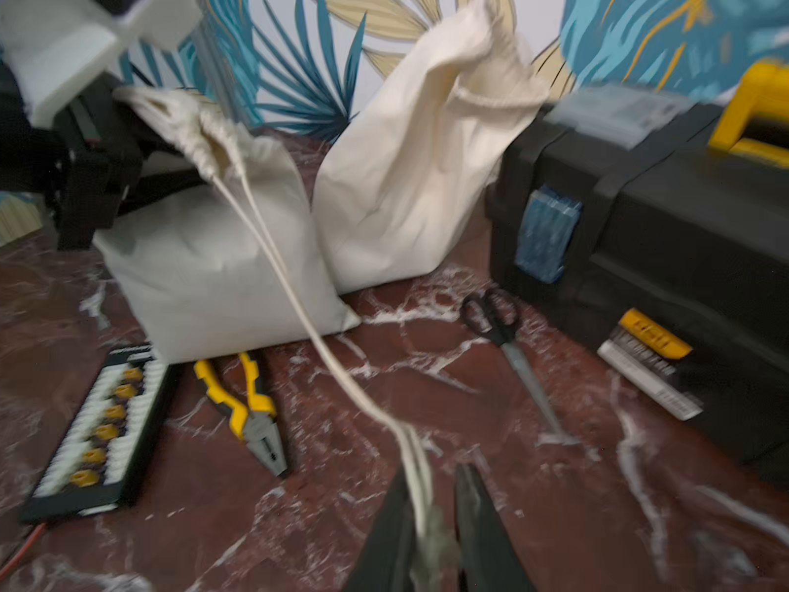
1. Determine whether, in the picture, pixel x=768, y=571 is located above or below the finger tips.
below
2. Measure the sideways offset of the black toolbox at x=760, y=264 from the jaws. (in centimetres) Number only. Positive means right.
19.5
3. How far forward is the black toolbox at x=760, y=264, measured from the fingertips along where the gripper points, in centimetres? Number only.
12.5
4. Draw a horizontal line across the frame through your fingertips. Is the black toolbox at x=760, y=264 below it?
no
